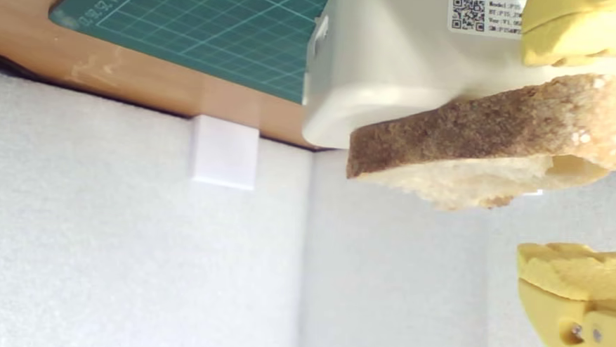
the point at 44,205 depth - 42cm
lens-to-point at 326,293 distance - 59cm
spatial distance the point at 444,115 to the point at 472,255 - 29cm
